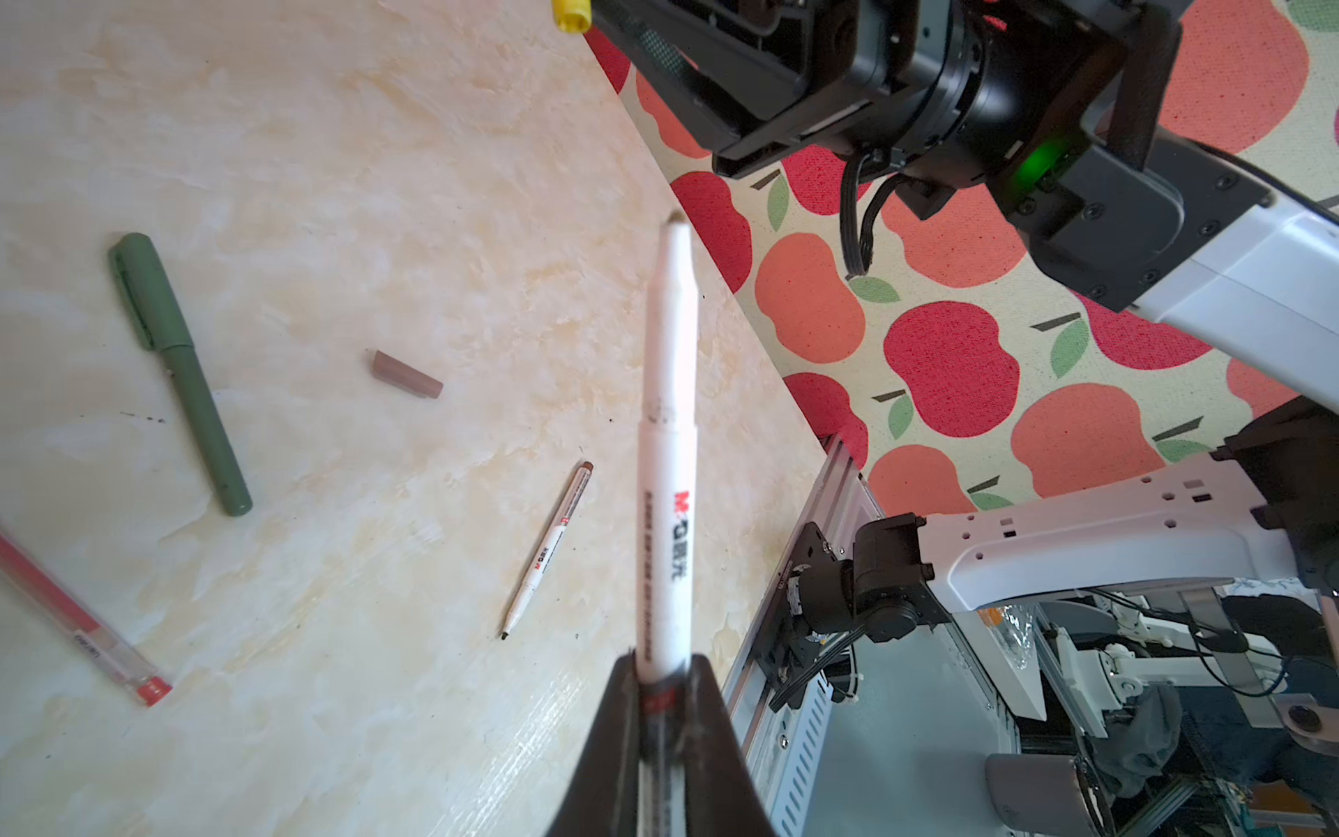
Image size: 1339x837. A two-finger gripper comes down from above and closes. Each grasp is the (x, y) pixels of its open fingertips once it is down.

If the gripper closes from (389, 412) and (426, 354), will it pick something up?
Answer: Yes

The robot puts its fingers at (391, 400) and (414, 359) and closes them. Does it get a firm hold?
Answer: Yes

